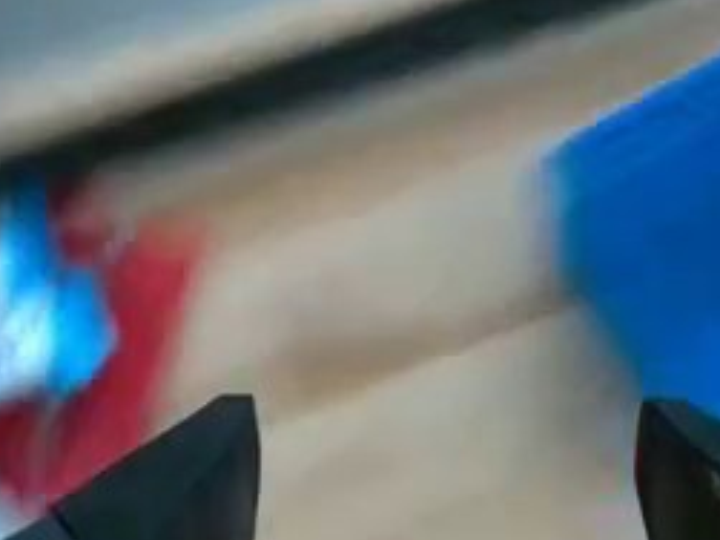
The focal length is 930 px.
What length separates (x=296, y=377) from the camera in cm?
30.3

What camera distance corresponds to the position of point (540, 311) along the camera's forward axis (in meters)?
0.315

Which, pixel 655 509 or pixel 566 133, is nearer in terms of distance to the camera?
pixel 655 509

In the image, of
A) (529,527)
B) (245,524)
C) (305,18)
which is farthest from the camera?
(305,18)

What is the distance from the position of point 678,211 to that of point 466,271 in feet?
0.259

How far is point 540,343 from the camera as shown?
31.2 cm

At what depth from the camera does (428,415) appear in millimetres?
303

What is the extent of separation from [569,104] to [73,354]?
190 mm

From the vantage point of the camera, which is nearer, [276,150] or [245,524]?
[245,524]

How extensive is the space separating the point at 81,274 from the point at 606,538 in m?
0.189

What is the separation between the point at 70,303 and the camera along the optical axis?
29.2cm

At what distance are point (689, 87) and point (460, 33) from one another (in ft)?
0.282

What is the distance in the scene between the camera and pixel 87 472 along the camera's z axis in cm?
29.0

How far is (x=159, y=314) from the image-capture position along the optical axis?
0.988 feet

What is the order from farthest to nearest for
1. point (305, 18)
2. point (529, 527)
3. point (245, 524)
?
point (305, 18), point (529, 527), point (245, 524)

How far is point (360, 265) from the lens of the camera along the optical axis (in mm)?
313

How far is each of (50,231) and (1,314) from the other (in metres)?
0.033

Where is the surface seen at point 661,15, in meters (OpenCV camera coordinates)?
(0.112, -0.094, 0.344)

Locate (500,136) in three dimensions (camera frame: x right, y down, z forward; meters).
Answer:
(0.050, -0.047, 0.328)

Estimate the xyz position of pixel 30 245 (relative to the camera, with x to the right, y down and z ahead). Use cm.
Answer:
(-10.4, -0.8, 29.5)

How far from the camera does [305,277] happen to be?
31.0 centimetres

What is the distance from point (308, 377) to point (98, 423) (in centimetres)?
6.7
